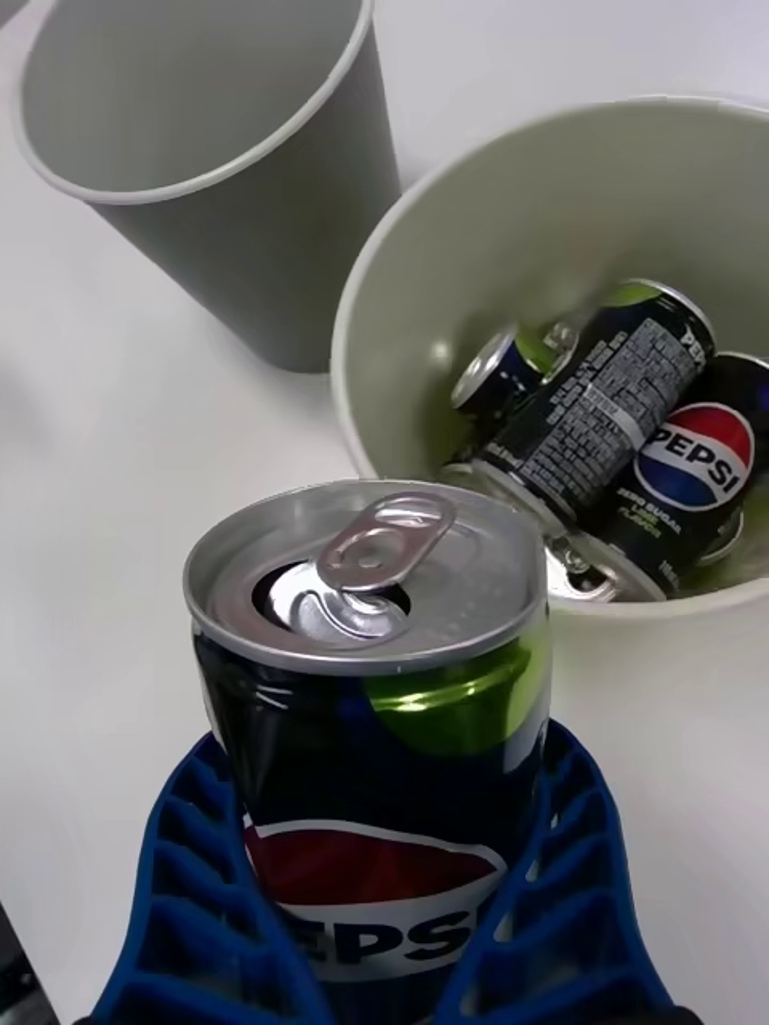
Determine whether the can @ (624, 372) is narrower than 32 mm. no
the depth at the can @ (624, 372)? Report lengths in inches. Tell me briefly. Relative to the camera, the can @ (624, 372) sits at a depth of 9.9 in.
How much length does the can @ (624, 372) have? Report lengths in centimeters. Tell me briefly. A ruler laid along the can @ (624, 372) would read about 10.6 cm.
